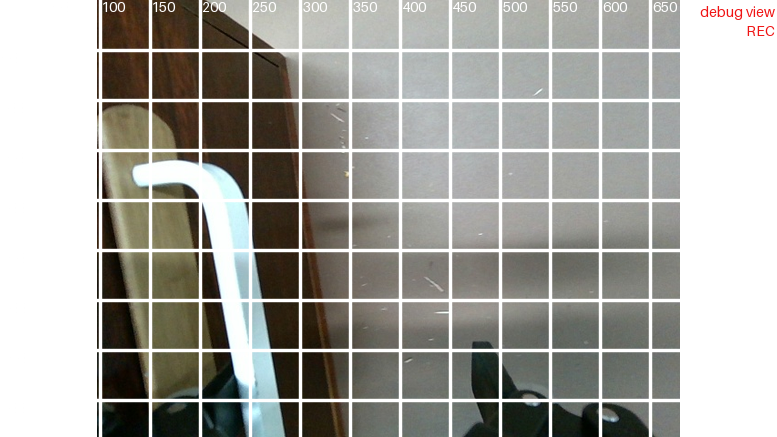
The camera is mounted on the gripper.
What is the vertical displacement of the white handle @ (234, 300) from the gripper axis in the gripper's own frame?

up by 4.0cm

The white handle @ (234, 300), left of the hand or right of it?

left

